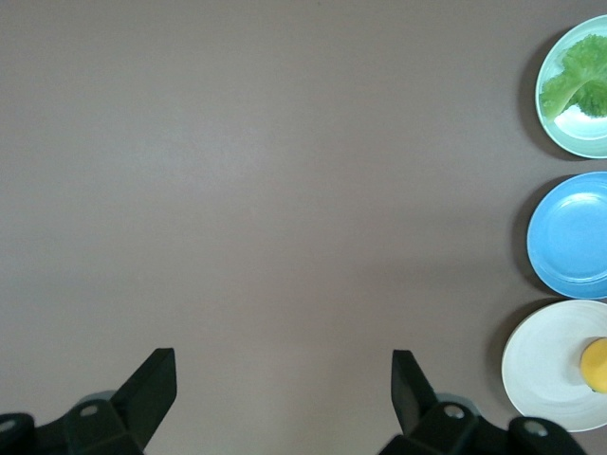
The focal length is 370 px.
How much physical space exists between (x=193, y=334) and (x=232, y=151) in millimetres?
322

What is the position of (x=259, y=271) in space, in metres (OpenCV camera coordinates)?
(-0.079, 0.067, 0.617)

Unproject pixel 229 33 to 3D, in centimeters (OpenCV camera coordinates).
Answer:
(-11.9, -30.8, 56.7)

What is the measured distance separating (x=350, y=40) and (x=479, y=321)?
19.61 inches

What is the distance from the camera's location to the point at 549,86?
53.7 cm

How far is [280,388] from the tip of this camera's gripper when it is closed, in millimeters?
527

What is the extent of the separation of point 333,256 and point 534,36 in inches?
17.72

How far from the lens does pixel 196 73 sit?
57.8 cm

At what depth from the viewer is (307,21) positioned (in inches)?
22.00

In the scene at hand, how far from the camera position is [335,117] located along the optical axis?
1.886 feet

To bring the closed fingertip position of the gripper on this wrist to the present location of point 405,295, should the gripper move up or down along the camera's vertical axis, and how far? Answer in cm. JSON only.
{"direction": "down", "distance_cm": 4.3}

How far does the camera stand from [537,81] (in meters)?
0.53

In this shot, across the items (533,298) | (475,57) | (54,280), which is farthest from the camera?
(54,280)

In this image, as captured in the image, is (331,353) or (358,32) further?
(331,353)

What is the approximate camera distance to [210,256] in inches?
24.32

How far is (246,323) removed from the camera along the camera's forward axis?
631mm

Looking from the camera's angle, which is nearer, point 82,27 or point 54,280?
point 82,27

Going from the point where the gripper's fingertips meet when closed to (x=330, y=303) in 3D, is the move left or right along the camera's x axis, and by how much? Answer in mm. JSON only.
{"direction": "right", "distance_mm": 51}

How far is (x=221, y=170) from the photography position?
0.60 meters

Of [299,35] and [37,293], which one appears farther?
[37,293]

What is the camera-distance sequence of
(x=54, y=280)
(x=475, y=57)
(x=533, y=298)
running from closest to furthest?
1. (x=475, y=57)
2. (x=533, y=298)
3. (x=54, y=280)

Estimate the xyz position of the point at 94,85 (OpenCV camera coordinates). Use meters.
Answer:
(-0.343, -0.236, 0.589)

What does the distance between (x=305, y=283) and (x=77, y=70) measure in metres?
0.51

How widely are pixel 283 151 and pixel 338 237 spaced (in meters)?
0.17

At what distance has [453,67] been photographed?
557 millimetres

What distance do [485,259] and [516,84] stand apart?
27.3 centimetres

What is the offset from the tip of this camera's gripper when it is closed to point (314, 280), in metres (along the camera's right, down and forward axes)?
(0.023, 0.019, 0.449)
